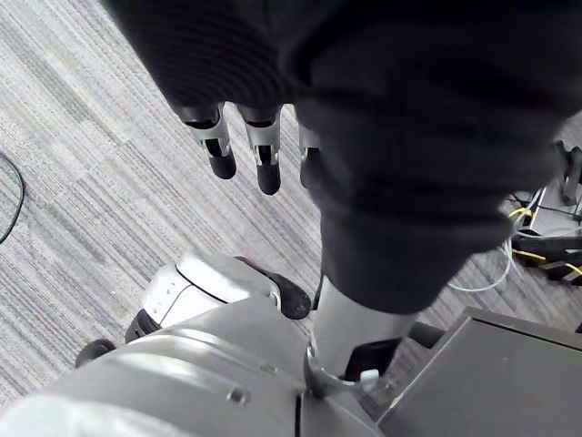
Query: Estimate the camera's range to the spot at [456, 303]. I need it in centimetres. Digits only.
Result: 65.1
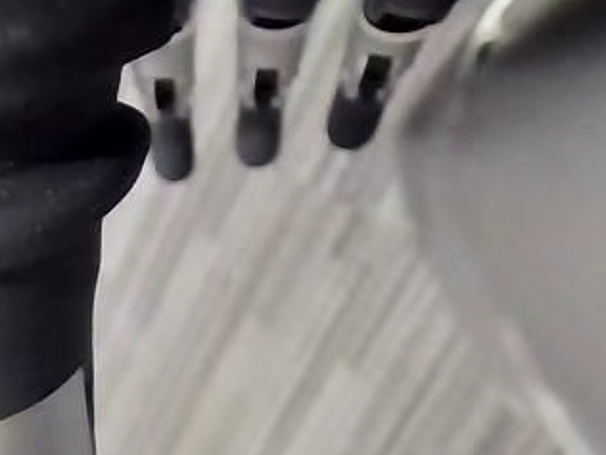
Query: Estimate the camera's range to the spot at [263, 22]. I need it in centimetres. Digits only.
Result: 13.4
